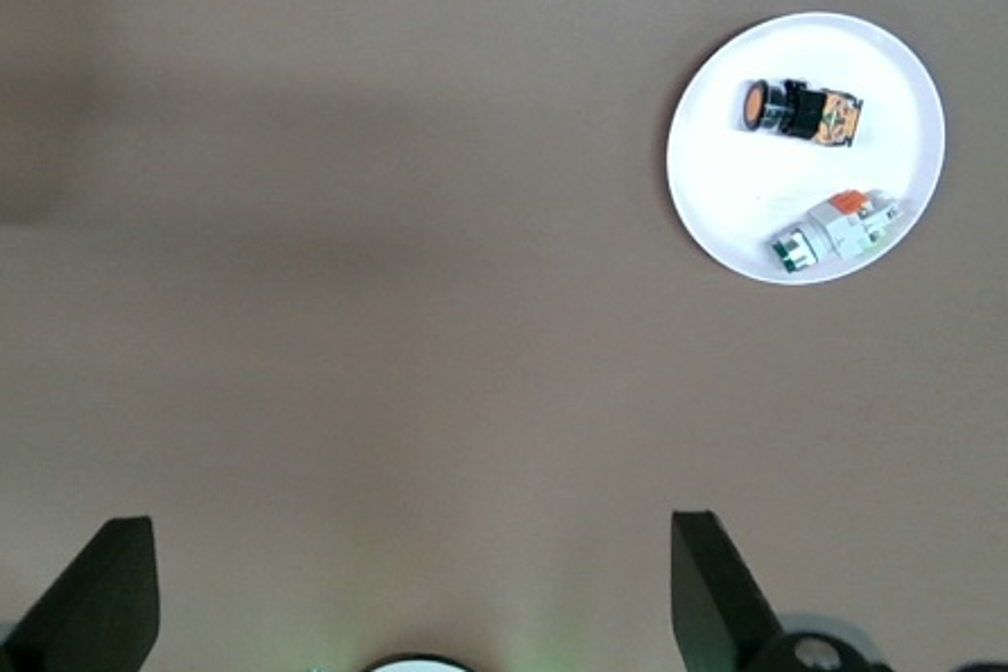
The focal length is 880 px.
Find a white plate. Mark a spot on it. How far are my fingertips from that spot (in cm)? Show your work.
Where the fingertips would meet: pixel (413, 530), depth ~ 16.4 cm
White plate: pixel (740, 184), depth ~ 60.4 cm
Forward = object depth - fingertip depth = 60.4 - 16.4 = 44.0 cm
Right of the fingertips ~ 19.7 cm
Down from the fingertips ~ -7.9 cm
Distance = sqrt(forward**2 + right**2 + down**2) = sqrt(44.0**2 + 19.7**2 + (-7.9)**2) = 48.9 cm
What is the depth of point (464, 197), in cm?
61.5
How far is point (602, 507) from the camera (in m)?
0.674
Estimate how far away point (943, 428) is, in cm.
64.9
